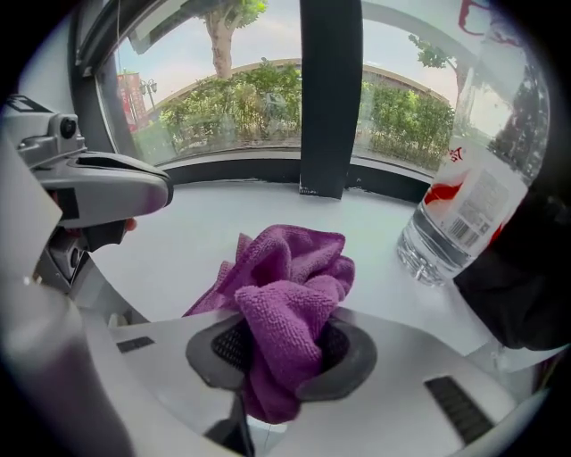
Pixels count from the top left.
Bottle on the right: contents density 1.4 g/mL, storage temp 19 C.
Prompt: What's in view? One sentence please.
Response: A purple cloth in the gripper, a clear plastic bottle, a white surface, another gripper-like device on the left, and windows with hedges and trees outside.

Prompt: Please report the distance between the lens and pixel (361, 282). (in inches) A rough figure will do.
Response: 5 inches

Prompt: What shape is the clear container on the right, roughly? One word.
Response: Cylindrical

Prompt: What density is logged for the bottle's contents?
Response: 1.4 g/mL

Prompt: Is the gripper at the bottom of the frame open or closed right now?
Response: It's closed on the fabric between its jaws.

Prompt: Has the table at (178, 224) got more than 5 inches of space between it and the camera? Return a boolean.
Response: true

